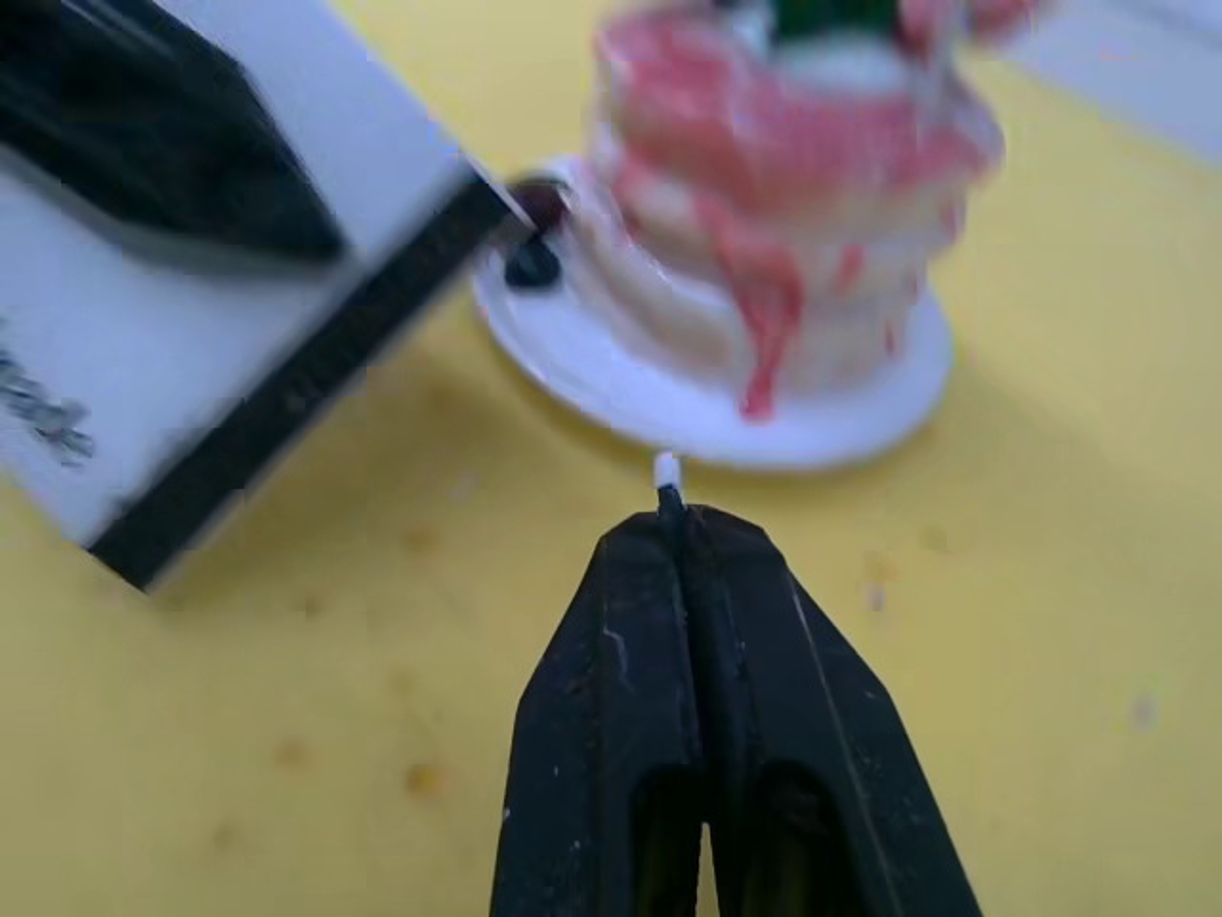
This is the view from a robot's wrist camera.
the cake width: 7.6 centimeters
the cake camera range: 12.9 centimeters
the white plate depth (from camera): 16.3 centimeters
